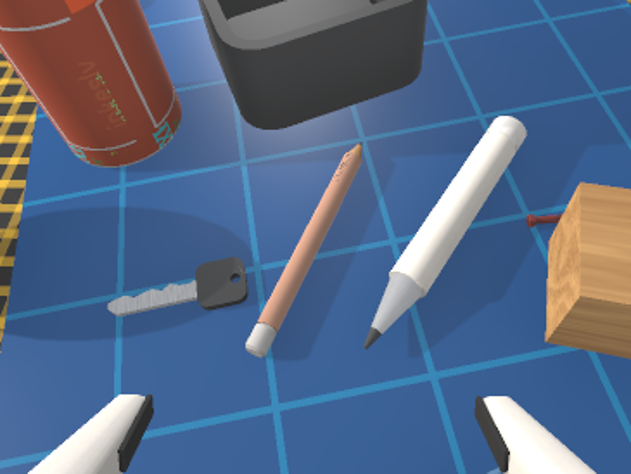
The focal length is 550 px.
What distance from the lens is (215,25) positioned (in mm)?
216

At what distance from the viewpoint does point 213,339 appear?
0.20 metres

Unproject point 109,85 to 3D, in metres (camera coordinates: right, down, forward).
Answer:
(-0.077, -0.056, 0.202)

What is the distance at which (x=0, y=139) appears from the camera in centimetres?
26.0

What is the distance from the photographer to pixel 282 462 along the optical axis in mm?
173

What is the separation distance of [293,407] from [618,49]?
0.720ft

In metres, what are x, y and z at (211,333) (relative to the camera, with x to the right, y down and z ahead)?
(-0.037, 0.035, 0.197)

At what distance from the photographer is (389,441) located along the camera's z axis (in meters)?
0.17

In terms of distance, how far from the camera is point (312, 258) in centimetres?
20.4

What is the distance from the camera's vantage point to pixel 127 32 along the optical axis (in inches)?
7.70

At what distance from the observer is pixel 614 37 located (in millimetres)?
257

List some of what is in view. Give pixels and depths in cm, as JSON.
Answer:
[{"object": "bolt", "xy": [540, 220], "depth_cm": 20.5}, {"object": "marker", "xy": [448, 222], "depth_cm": 19.6}, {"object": "can", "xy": [56, 11], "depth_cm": 17.3}, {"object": "pen", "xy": [303, 255], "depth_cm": 20.2}, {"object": "key", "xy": [203, 289], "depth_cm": 20.3}]
